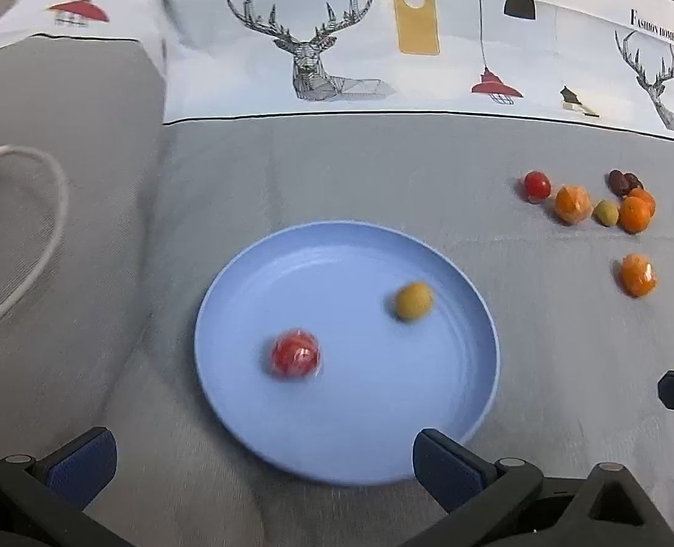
Query: the depth at the surface at (340,393), in millimeters?
Result: 286
Query: How far is the surface at (81,383) to the surface at (492,335), in millimeters?
Result: 253
Query: How far is the surface at (492,335) from where the picture was taken, in millimeters?
Result: 300
Query: With the surface at (327,342) as zero, what's the depth of the surface at (589,188), in millimeters?
Result: 156
Query: Less than 1000 millimeters from the camera: is that where the surface at (237,219) is?
Result: Yes
Query: From the camera, how far is the surface at (590,69), in millimeters?
Result: 616
